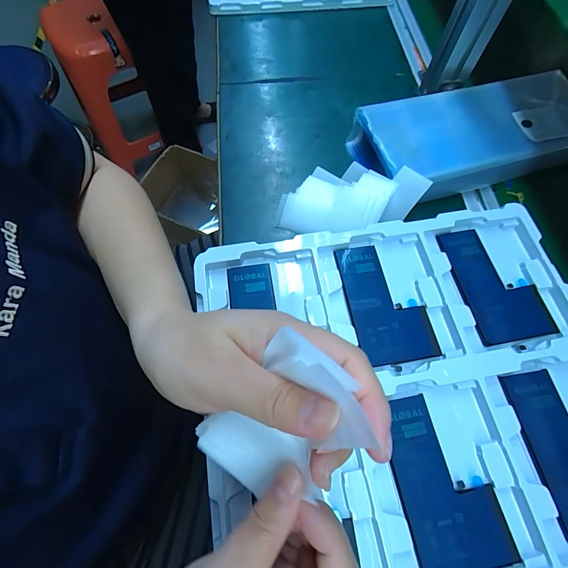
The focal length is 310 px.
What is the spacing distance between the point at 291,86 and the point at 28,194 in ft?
1.287

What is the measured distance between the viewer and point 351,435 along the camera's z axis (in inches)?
4.83

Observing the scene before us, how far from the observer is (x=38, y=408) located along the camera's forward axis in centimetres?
16.9

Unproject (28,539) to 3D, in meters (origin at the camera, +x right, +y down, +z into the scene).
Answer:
(-0.131, 0.131, 0.157)

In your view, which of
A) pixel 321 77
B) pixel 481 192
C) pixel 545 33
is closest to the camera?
pixel 481 192

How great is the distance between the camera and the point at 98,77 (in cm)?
98.0

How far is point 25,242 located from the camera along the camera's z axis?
0.184m

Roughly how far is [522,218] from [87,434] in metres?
0.398

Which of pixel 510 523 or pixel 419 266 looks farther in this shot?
pixel 419 266

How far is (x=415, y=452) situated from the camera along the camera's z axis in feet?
0.731

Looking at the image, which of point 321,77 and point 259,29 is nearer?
point 321,77

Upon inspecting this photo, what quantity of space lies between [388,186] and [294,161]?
130 mm

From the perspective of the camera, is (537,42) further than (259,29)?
Yes

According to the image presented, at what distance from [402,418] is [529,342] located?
129mm

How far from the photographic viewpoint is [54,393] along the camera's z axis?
7.00 inches

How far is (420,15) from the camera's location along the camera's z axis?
2.076 ft

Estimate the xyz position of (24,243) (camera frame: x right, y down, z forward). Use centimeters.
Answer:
(-15.5, -2.4, 18.3)

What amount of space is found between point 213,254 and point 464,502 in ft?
0.874

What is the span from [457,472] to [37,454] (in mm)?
266

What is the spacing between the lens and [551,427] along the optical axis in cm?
22.9

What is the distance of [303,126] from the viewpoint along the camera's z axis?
16.83 inches

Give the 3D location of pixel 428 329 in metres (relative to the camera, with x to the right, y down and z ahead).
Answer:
(0.123, 0.039, 0.260)

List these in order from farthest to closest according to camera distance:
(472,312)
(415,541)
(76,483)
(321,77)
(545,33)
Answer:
(545,33)
(321,77)
(472,312)
(415,541)
(76,483)
